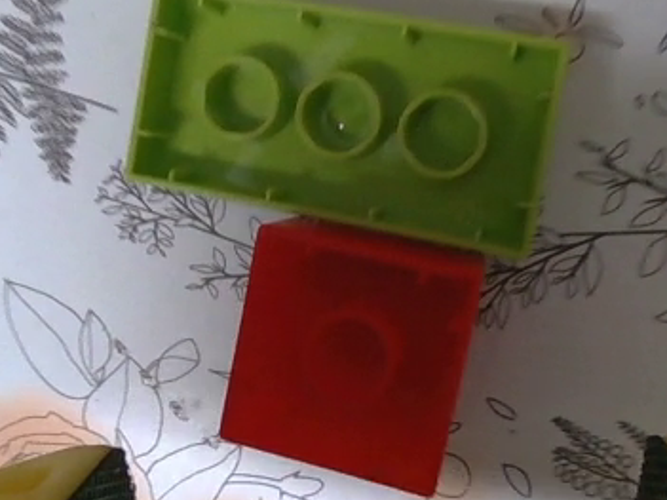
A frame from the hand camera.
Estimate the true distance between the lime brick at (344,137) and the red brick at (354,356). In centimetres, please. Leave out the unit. 3.4
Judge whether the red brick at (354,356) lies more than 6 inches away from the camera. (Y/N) N
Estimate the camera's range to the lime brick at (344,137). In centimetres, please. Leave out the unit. 11.7
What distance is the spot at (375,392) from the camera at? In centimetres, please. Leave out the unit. 10.5
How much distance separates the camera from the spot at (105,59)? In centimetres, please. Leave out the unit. 13.2
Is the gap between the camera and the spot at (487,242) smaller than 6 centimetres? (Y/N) N
